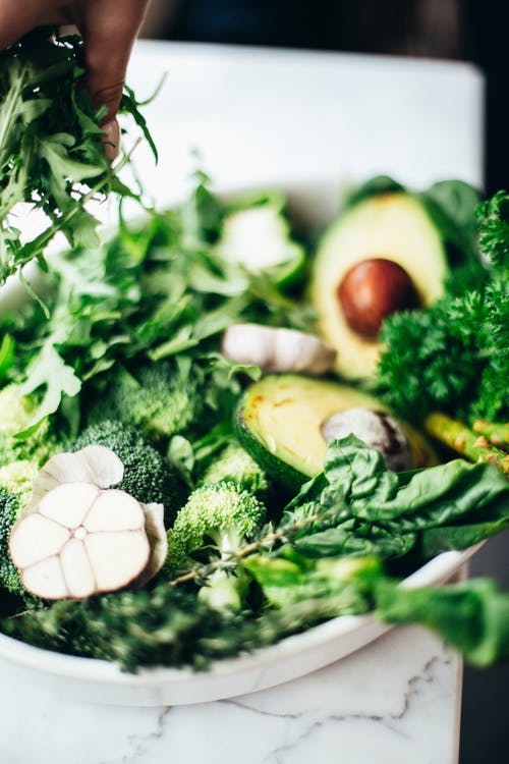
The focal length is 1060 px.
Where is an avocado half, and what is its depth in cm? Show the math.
Pixel: (299, 425)
Endpoints: (236, 421), (426, 441)
Size in pixels = √((426 − 236)² + (441 − 421)²) = 191 px
Physical size ≈ 8.5 cm
Depth = focal length × physical size / size in pixels = 1060 × 8.5 / 191 = 47.2 cm
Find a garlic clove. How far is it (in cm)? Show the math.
Pixel: (277, 349)
Endpoints: (223, 339), (334, 359)
Size in pixels = √((334 − 223)² + (359 − 339)²) = 113 px
Physical size ≈ 5.3 cm
Depth = focal length × physical size / size in pixels = 1060 × 5.3 / 113 = 49.7 cm
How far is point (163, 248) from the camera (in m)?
0.554
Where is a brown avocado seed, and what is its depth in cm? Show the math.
Pixel: (375, 294)
Endpoints: (345, 318), (404, 270)
Size in pixels = √((404 − 345)² + (318 − 270)²) = 76 px
Physical size ≈ 3.7 cm
Depth = focal length × physical size / size in pixels = 1060 × 3.7 / 76 = 51.6 cm
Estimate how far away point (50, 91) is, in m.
0.402
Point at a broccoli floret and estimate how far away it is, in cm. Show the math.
Pixel: (219, 529)
Endpoints: (209, 603), (222, 483)
Size in pixels = √((222 − 209)² + (603 − 483)²) = 121 px
Physical size ≈ 5.0 cm
Depth = focal length × physical size / size in pixels = 1060 × 5.0 / 121 = 43.8 cm
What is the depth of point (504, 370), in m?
0.450
